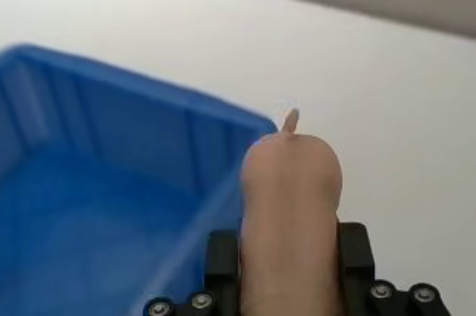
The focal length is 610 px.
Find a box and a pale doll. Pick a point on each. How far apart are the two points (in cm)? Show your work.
Box: at (88, 66), depth ~ 34.0 cm
Pale doll: at (294, 186), depth ~ 16.9 cm
Gap across the image ~ 11.6 cm
Depth gap = 34.0 - 16.9 = 17.1 cm
Straight-line distance = sqrt(gap across the image**2 + depth gap**2) = sqrt(11.6**2 + 17.1**2) = 20.7 cm
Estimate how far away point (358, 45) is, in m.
0.47
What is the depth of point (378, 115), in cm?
41.1
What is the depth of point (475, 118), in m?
0.41
